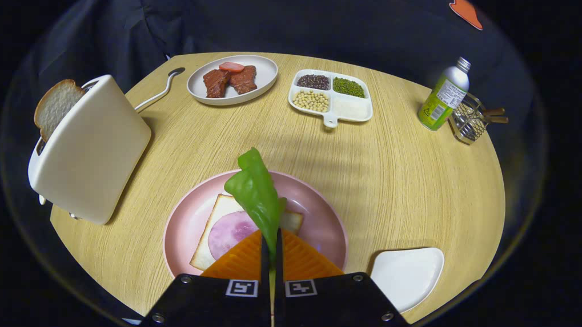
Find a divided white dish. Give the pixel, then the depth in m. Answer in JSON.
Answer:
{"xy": [356, 108], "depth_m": 0.315}

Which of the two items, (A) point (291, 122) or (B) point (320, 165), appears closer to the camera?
(B) point (320, 165)

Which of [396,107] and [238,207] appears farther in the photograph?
[396,107]

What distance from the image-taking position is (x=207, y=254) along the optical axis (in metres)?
0.166

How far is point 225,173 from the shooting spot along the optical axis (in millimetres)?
213

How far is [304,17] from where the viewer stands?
40.1 cm

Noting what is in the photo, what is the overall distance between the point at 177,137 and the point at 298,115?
22.3cm

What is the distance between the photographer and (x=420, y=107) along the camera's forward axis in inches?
13.94

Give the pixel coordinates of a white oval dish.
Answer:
[262,82]

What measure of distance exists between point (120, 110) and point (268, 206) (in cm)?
25.8

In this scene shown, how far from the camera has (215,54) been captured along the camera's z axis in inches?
19.17

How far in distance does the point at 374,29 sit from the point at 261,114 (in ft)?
1.515

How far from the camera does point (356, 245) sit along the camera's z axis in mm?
204

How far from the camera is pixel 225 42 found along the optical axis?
0.572 meters

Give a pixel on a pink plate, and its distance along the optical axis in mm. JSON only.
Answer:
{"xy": [322, 222], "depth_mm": 205}

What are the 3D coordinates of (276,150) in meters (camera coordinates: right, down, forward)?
(-0.022, -0.021, 0.278)

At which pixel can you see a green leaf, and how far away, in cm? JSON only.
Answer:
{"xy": [256, 193], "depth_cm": 13.9}

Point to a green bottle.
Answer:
(444,95)

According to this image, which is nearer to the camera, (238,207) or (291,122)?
(238,207)

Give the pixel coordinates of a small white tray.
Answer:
(408, 276)

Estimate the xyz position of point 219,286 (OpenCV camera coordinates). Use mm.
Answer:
(-30, 64, 62)

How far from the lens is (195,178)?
0.815 feet

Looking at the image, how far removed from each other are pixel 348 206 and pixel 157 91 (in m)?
0.547
